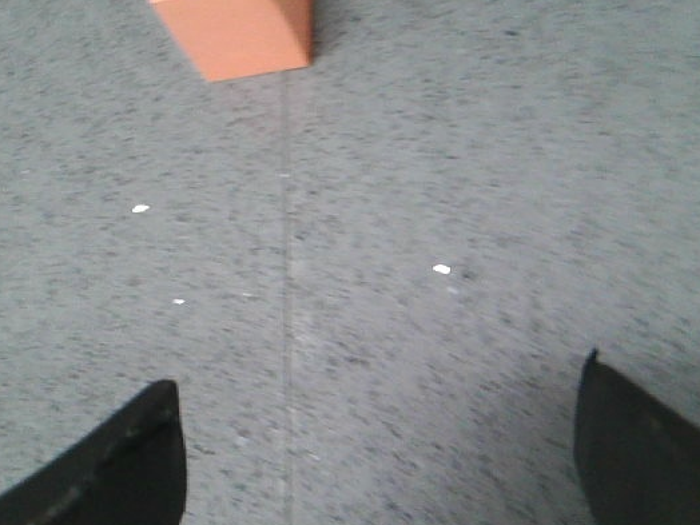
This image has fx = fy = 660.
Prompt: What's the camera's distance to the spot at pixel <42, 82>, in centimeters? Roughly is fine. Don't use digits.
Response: forty centimetres

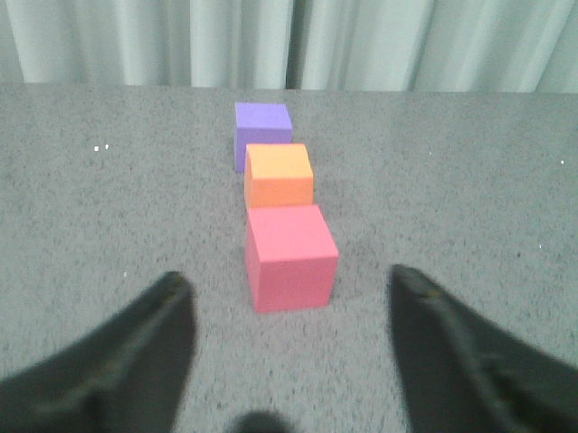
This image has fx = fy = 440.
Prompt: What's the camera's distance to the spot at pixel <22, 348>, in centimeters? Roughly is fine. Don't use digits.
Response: thirty-one centimetres

